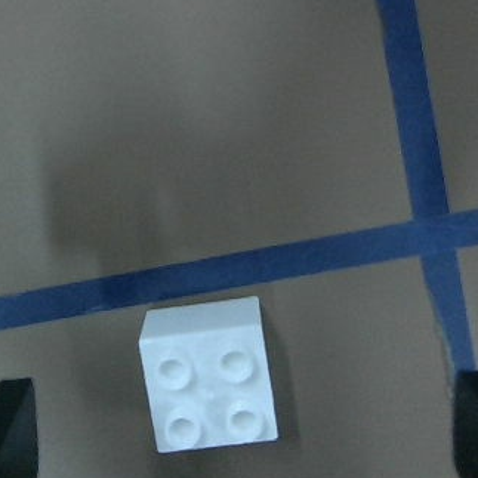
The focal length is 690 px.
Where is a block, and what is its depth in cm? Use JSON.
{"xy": [203, 355], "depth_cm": 17.2}
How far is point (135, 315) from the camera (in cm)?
19.2
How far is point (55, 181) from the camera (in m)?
0.188
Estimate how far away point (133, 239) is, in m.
0.189
